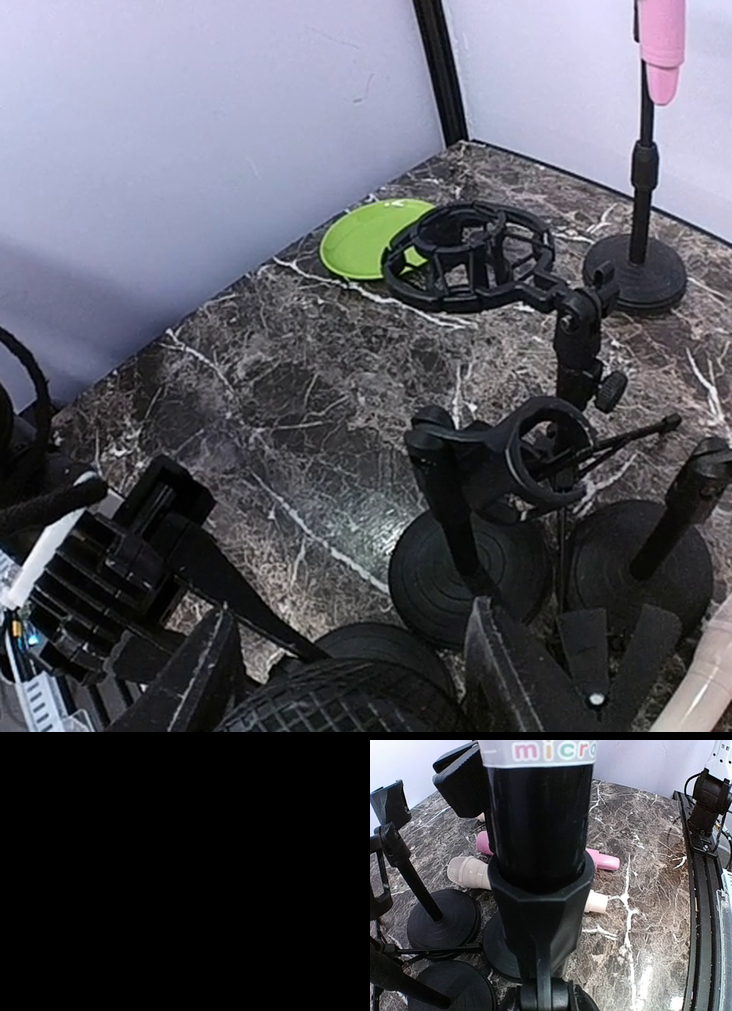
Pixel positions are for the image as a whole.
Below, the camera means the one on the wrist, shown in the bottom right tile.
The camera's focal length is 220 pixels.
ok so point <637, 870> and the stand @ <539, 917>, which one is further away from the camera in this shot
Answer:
point <637, 870>
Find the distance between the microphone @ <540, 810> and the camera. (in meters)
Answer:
0.056 m.
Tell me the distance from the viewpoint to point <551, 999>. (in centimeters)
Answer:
About 7.3 cm.
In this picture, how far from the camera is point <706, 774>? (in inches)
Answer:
12.8 in.
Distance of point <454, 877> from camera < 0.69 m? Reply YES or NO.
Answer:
YES
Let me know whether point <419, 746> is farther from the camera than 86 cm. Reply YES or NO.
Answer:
NO
